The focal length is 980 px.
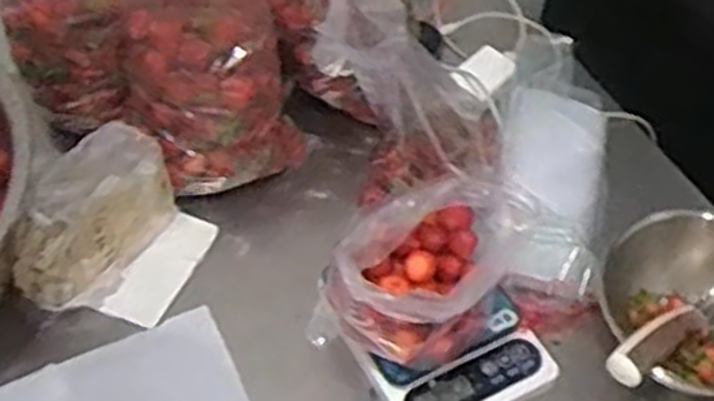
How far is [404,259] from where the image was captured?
0.744 meters

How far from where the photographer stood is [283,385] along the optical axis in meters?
0.783

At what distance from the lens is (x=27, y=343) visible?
30.82 inches

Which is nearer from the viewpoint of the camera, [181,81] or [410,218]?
[410,218]

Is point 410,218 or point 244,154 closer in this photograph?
point 410,218

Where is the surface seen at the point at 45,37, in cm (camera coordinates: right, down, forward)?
(-25.8, -13.5, 81.5)

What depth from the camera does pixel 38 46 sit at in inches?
32.51

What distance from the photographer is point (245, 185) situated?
0.881 m

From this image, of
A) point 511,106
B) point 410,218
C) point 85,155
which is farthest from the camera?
point 511,106

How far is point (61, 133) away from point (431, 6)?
1.304 feet

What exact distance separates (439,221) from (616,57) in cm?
44.4

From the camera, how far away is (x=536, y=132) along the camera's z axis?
34.75 inches

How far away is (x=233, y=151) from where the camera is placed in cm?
83.7

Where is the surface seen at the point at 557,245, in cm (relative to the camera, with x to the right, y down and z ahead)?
(16.3, 3.7, 79.4)

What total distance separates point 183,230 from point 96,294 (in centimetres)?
9.6

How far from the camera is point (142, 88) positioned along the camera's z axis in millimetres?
836

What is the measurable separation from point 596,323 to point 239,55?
0.367 metres

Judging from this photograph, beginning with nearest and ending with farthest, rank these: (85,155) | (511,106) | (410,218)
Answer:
(410,218), (85,155), (511,106)

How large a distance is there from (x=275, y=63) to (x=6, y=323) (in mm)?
300

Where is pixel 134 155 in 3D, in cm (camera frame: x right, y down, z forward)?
(-18.2, -3.7, 80.1)

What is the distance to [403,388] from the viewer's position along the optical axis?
2.442 ft

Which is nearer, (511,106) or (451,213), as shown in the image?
(451,213)

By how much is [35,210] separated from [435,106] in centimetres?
36.7
